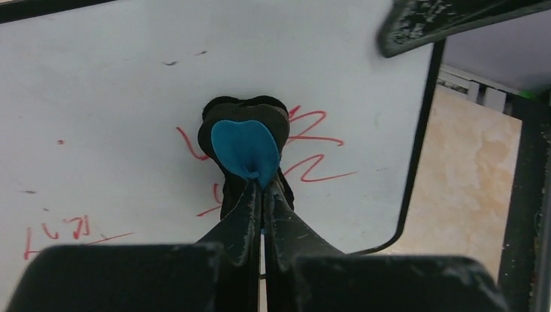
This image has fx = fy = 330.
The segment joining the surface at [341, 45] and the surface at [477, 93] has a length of 28.6 cm.
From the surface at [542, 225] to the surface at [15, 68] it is 40.3 cm.
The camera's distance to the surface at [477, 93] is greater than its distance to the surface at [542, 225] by 5.7 cm.
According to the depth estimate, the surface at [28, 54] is 11.7 cm from the camera.
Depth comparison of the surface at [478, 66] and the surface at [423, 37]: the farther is the surface at [478, 66].
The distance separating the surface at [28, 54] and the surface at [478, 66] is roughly 41.7 cm.
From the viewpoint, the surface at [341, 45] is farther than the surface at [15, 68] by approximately 3.3 cm.
